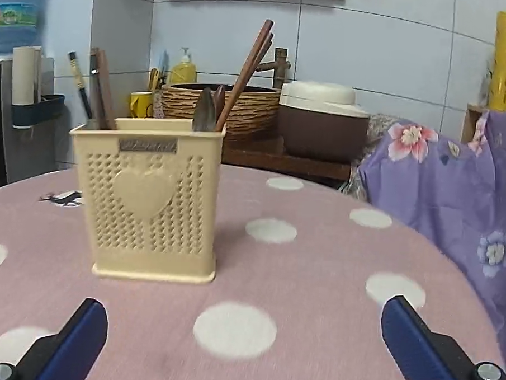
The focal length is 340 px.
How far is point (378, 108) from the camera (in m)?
1.190
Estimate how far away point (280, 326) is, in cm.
29.6
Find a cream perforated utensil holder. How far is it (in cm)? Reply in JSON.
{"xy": [148, 176], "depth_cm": 29.8}
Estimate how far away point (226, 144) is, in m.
0.924
